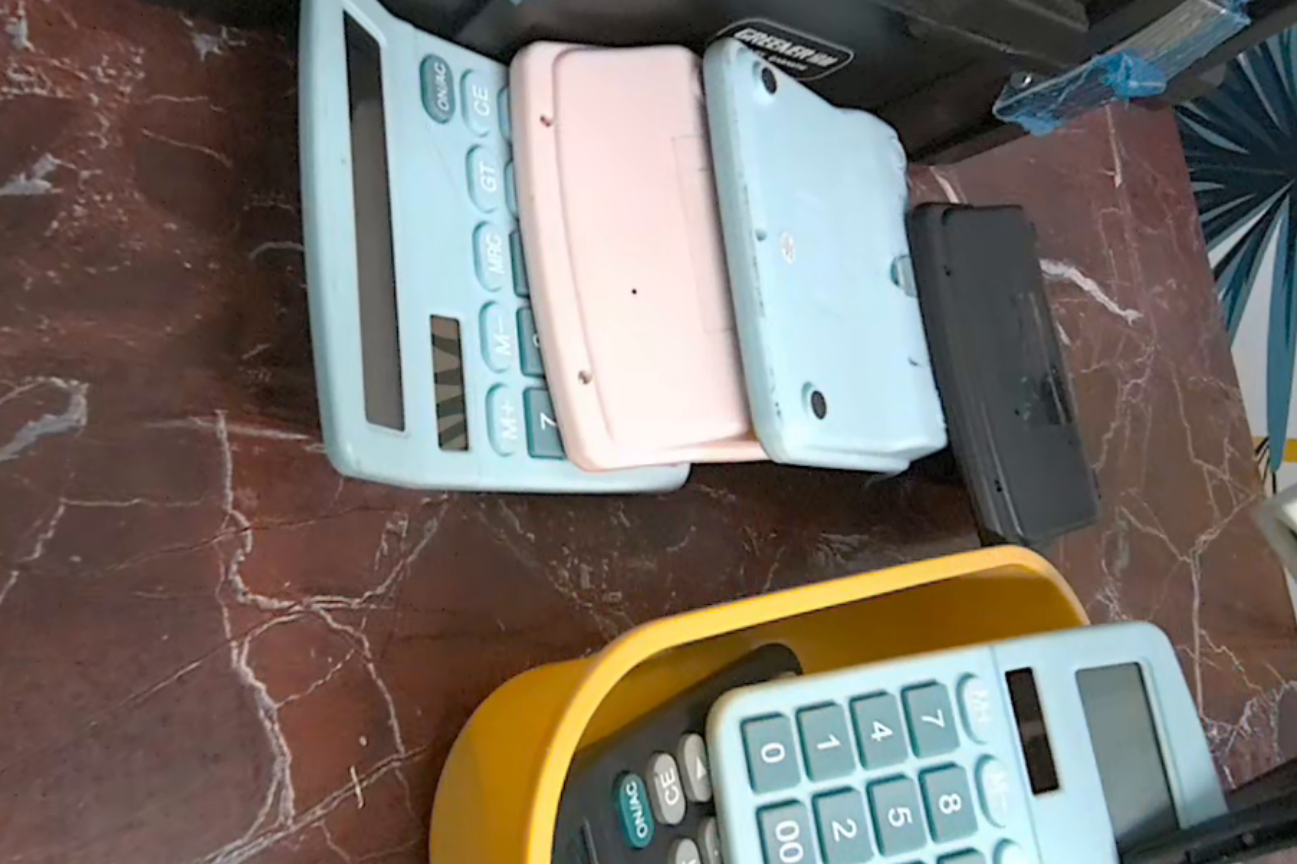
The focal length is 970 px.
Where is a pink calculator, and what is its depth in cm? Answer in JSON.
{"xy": [619, 206], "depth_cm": 27.9}
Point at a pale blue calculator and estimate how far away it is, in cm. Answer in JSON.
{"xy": [436, 403], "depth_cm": 24.6}
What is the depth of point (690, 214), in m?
0.282
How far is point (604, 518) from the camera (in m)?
0.305
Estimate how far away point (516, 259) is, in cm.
27.6
